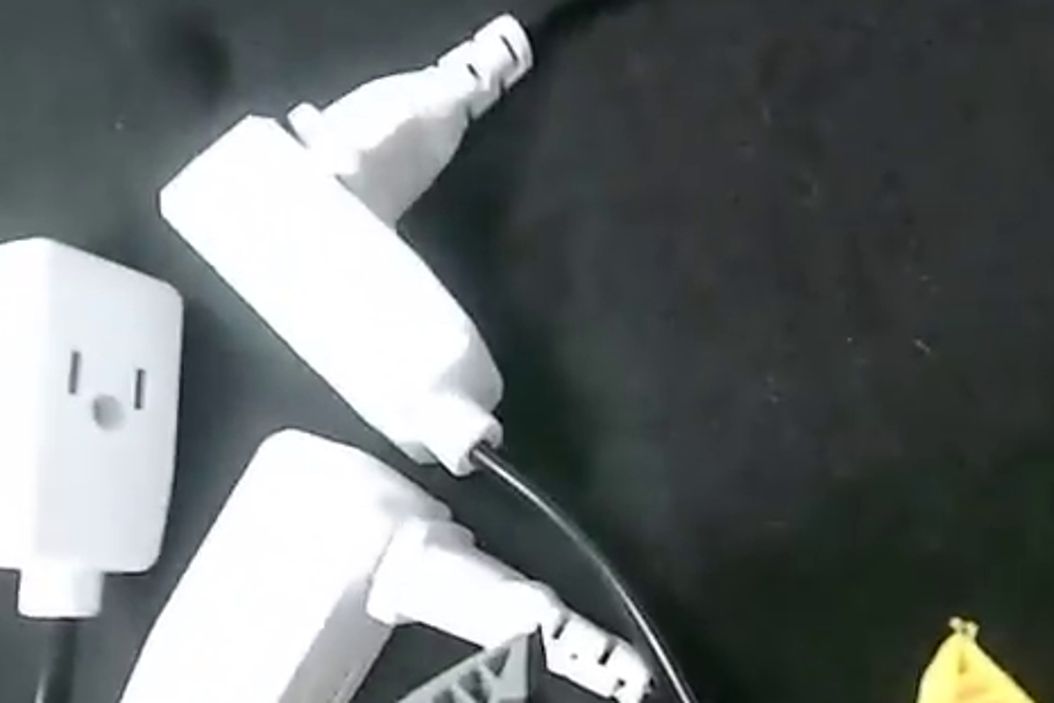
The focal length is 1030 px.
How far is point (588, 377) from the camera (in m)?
0.154
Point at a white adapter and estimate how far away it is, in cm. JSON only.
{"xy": [264, 622], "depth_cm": 13.5}
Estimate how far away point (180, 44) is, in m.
0.186
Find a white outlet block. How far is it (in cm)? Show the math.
Pixel: (60, 393)
Edges: (20, 612), (42, 239)
Apparent size = √((42 − 20)² + (612 − 239)²) = 374 px
Actual size ≈ 5.6 cm
Depth = focal length × actual size / apparent size = 1030 × 5.6 / 374 = 15.4 cm
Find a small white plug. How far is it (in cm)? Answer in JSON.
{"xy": [581, 647], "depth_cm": 13.6}
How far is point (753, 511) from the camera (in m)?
0.144
